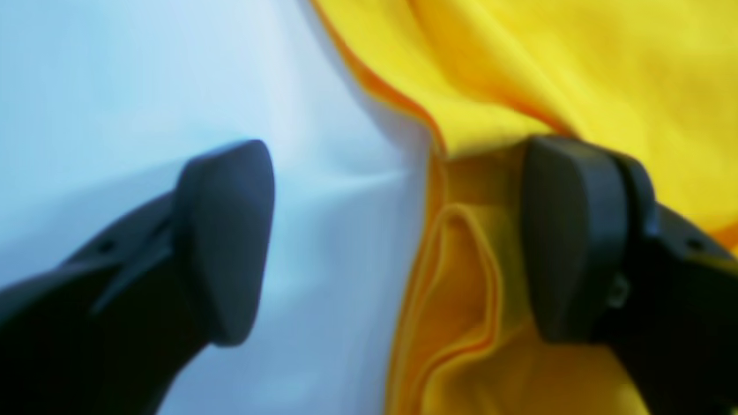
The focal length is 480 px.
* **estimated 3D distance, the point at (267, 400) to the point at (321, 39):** 88 mm.
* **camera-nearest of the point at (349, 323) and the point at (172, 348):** The point at (172, 348).
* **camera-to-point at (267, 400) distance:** 120 mm.
